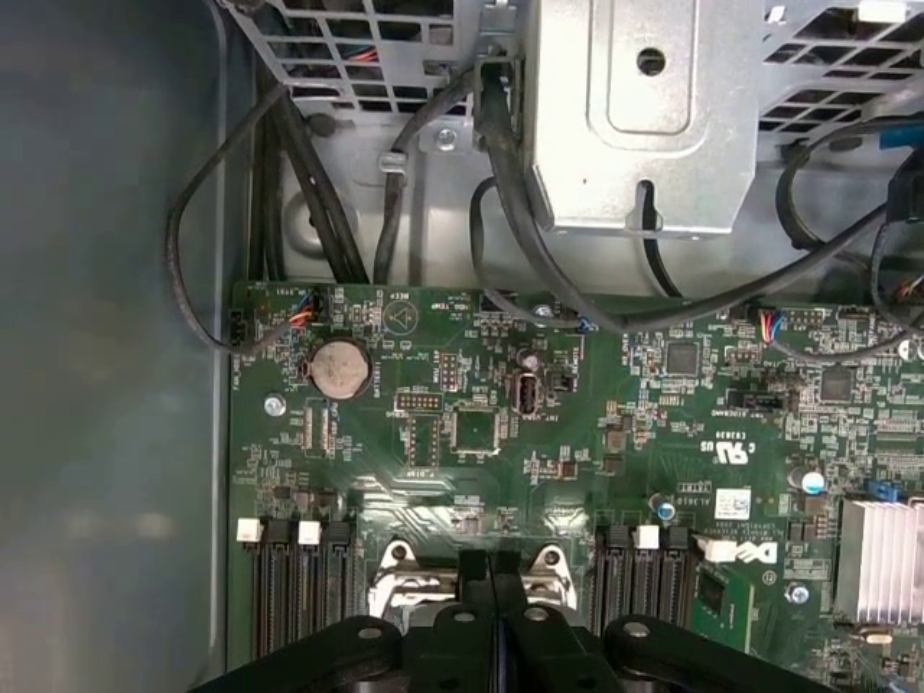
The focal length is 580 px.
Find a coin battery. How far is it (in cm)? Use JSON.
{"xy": [338, 368], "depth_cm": 19.9}
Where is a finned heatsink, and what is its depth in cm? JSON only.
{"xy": [878, 558], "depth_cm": 20.2}
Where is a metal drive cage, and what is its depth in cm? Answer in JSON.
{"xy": [648, 114], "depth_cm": 12.1}
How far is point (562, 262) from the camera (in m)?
0.22
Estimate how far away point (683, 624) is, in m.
0.21
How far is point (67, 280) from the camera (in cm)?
12.0
